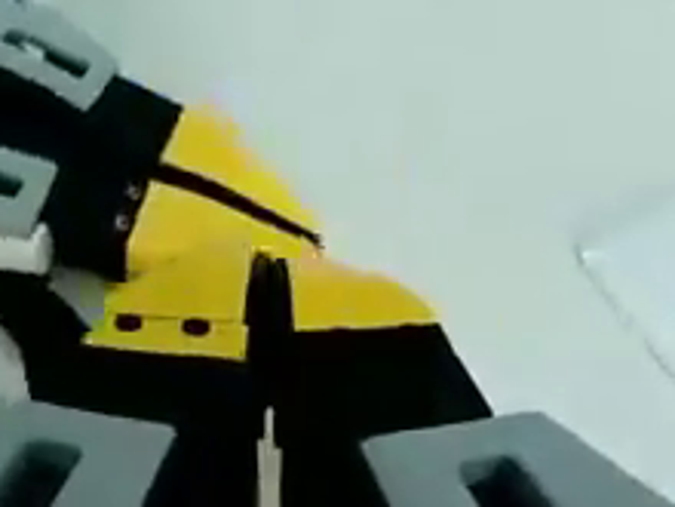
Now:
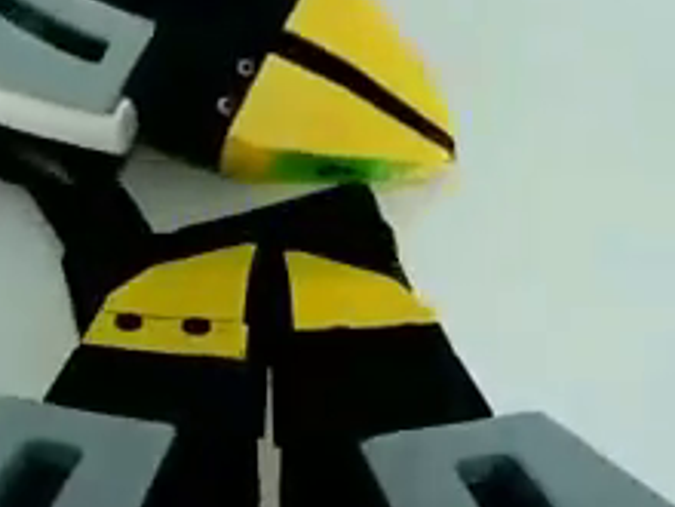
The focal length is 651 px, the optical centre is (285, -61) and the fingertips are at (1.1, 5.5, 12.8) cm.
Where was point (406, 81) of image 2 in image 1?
[272, 195]
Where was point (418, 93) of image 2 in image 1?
[284, 203]
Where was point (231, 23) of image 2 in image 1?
[118, 159]
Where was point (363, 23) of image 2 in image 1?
[229, 151]
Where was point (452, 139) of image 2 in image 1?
[317, 236]
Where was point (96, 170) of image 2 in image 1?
[26, 288]
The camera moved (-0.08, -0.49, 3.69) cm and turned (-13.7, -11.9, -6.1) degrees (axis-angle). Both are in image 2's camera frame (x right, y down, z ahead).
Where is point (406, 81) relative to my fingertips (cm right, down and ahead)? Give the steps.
Match in image 1: (272, 195)
Lens distortion: too large to triangulate
Depth ≈ 13.6 cm
Right of the camera = (x - centre x) · depth / focal length = (406 - 285) · 13.6 / 651 = 2.5 cm
Down from the camera = (y - centre y) · depth / focal length = (81 - (-61)) · 13.6 / 651 = 3.0 cm
Offset = (right, down, depth) - fingertips = (2.5, 3.0, 13.6) - (1.1, 5.5, 12.8) = (1.4, -2.5, 0.8) cm
Between the fingers? no
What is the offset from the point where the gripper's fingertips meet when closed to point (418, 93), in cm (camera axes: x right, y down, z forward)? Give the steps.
Match in image 1: (284, 203)
Lens distortion: too large to triangulate
Depth ≈ 13.6 cm
Right of the camera = (x - centre x) · depth / focal length = (418 - 285) · 13.6 / 651 = 2.8 cm
Down from the camera = (y - centre y) · depth / focal length = (93 - (-61)) · 13.6 / 651 = 3.2 cm
Offset = (right, down, depth) - fingertips = (2.8, 3.2, 13.6) - (1.1, 5.5, 12.8) = (1.7, -2.3, 0.8) cm
Between the fingers? no
